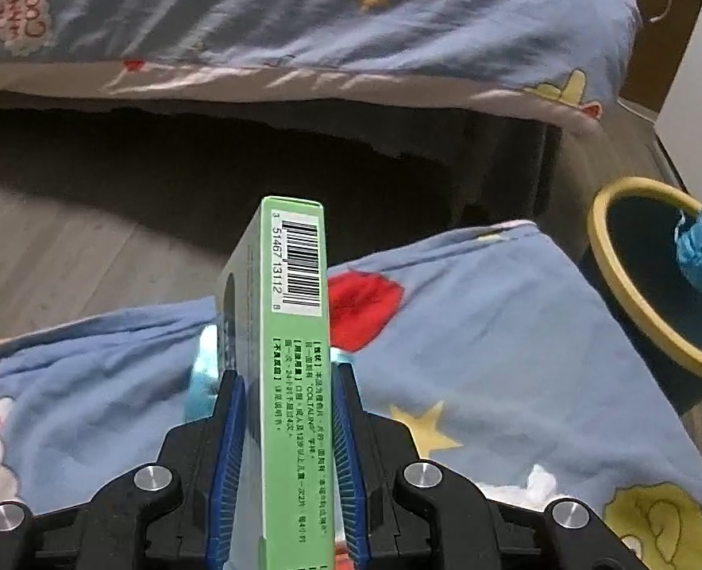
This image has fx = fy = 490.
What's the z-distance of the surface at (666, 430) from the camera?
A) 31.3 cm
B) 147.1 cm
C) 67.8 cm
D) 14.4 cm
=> A) 31.3 cm
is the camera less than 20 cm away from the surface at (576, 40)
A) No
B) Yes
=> A) No
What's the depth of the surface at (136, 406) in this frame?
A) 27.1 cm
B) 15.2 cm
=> A) 27.1 cm
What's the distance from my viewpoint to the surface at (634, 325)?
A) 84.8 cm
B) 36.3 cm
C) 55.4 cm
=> B) 36.3 cm
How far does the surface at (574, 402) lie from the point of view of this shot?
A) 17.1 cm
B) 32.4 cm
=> B) 32.4 cm
